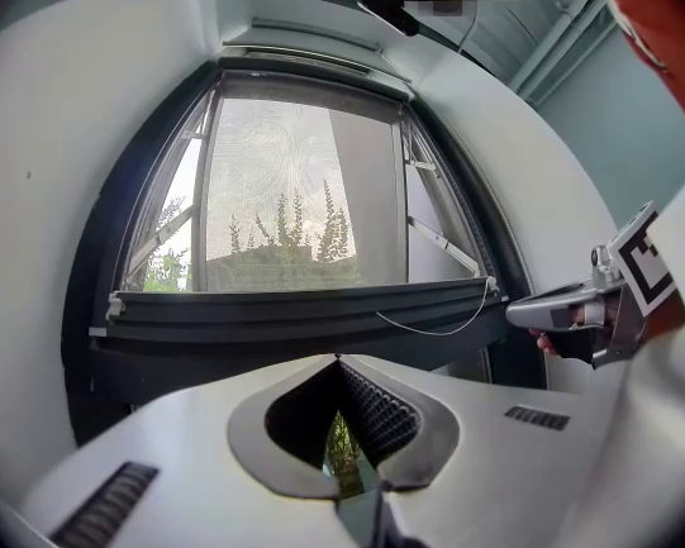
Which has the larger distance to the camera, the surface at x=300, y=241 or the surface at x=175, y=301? the surface at x=300, y=241
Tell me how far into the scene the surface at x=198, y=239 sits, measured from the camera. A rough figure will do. 453 mm
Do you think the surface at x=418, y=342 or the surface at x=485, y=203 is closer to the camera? the surface at x=418, y=342
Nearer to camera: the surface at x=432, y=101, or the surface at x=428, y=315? the surface at x=428, y=315
